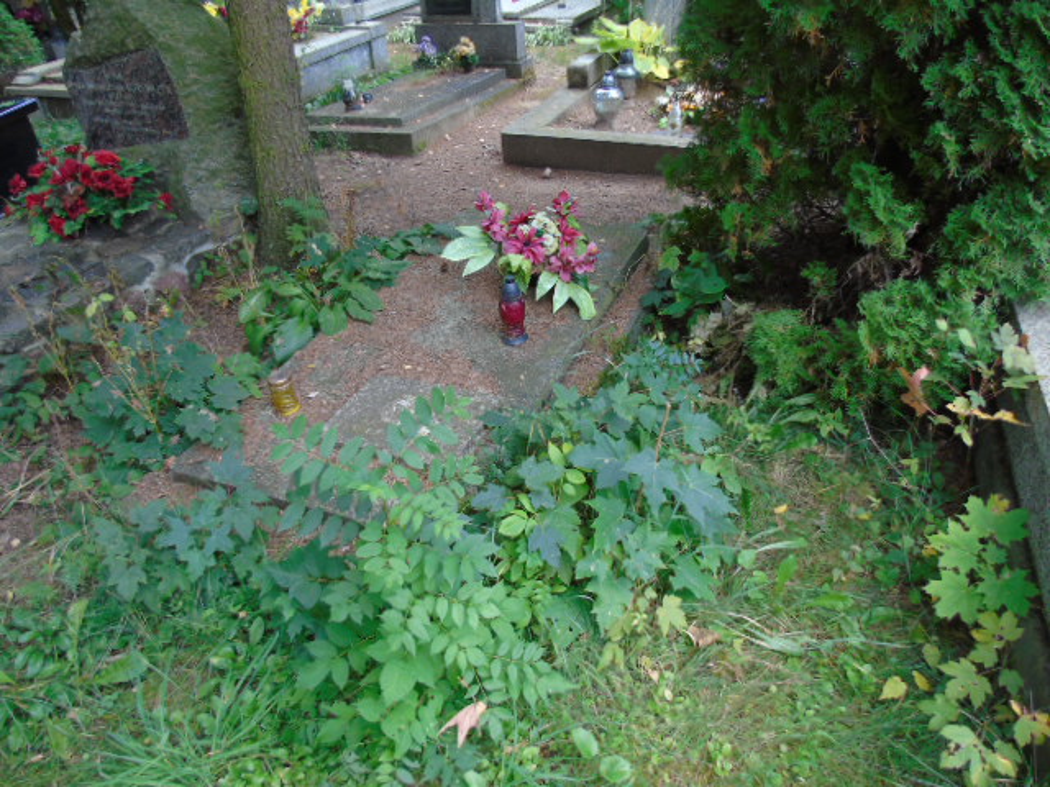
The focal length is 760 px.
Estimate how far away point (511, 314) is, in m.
2.636
